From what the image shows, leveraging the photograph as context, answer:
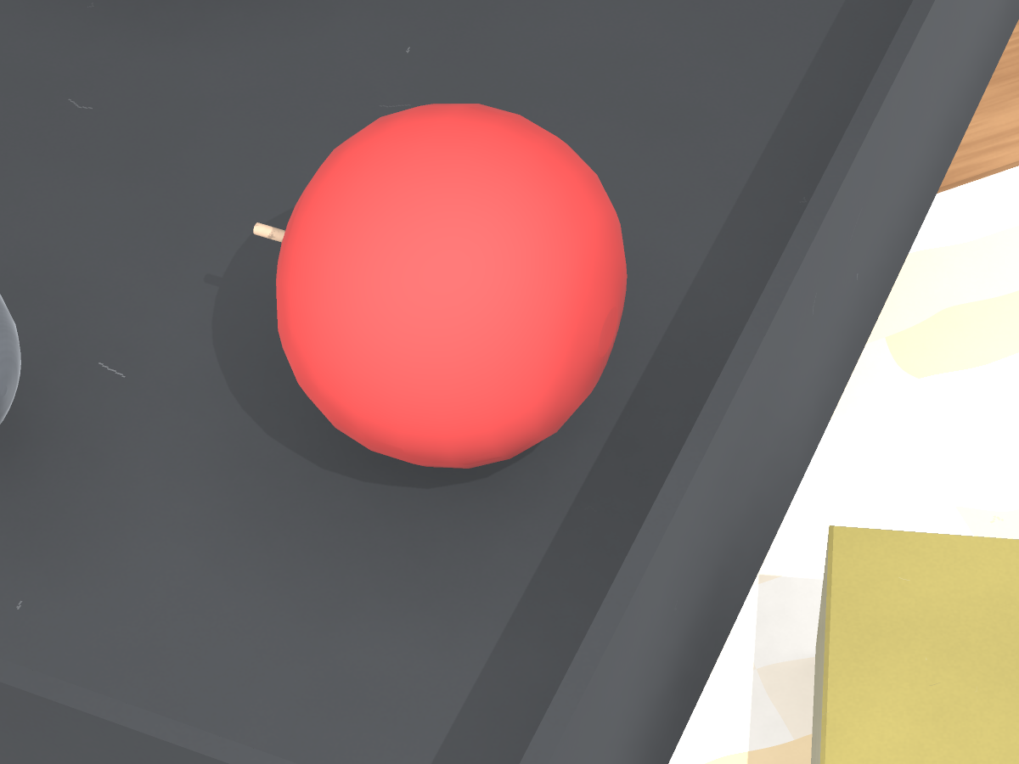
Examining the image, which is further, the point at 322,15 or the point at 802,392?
the point at 322,15

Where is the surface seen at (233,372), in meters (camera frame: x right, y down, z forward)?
(-0.058, -0.002, 0.572)

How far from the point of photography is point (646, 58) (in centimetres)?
64.0

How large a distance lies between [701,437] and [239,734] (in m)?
0.111

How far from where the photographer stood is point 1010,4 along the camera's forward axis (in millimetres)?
633

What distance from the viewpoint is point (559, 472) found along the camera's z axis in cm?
55.1

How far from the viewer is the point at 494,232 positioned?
50.4 cm

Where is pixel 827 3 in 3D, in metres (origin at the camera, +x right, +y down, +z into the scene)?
(0.076, -0.091, 0.653)

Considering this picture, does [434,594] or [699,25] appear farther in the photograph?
[699,25]

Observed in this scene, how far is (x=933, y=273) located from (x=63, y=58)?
0.692 ft

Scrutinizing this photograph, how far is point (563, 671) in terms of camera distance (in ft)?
1.695

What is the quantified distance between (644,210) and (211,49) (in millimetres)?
116

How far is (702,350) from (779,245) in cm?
3.7

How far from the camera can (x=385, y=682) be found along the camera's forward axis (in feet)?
1.692

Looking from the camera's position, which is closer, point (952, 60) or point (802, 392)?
point (802, 392)

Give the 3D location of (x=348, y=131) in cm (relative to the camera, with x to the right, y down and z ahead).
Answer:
(-3.7, -5.8, 62.4)

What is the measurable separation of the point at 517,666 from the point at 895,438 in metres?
0.100

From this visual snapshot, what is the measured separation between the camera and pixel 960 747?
0.463 m

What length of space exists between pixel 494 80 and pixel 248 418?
4.65 inches

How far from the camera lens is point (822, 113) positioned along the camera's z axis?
0.625 m

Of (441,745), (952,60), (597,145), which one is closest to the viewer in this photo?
(441,745)

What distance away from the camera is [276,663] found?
51.9 centimetres

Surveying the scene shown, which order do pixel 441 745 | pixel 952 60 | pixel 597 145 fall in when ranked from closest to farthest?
pixel 441 745
pixel 952 60
pixel 597 145
